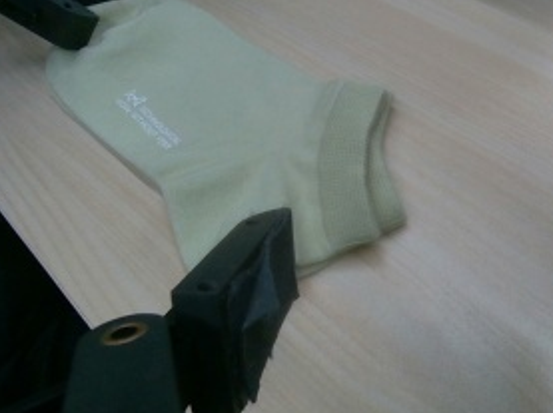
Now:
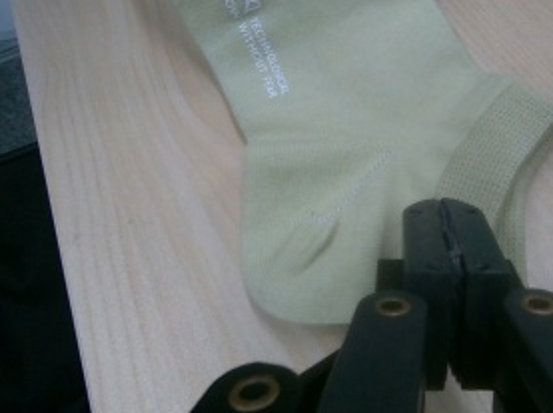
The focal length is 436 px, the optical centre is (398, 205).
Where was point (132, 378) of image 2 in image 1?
[63, 220]
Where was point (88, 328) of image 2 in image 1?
[23, 207]
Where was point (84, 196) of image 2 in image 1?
out of view
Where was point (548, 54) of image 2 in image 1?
out of view
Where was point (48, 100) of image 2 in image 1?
out of view
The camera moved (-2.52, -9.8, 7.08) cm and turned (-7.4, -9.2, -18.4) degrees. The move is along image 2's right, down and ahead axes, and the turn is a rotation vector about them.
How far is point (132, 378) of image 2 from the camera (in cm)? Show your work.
Same point in image 1: (63, 220)
Lens distortion: small
Corrected for the turn = (63, 220) rotated by (7.4, 9.2, 18.4) degrees = (177, 78)
Disparity in y = 78 − 378 = -300 px
Pixels from centre = 78 − 205 = -127 px
Depth = (focal length × move down − pixels from centre × move ahead) ÷ disparity = (436 × (-9.8) − (-127) × 7.08) ÷ (-300) = (-4272.8 − (-899.16)) ÷ (-300) = -3373.64 ÷ (-300) = 11.2 cm
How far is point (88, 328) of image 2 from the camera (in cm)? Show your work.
Same point in image 1: (23, 207)
Lens distortion: small
Corrected for the turn = (23, 207) rotated by (7.4, 9.2, 18.4) degrees = (148, 56)
Disparity in y = 56 − 328 = -272 px
Pixels from centre = 56 − 205 = -149 px
Depth = (focal length × move down − pixels from centre × move ahead) ÷ disparity = (436 × (-9.8) − (-149) × 7.08) ÷ (-272) = (-4272.8 − (-1054.92)) ÷ (-272) = -3217.88 ÷ (-272) = 11.8 cm
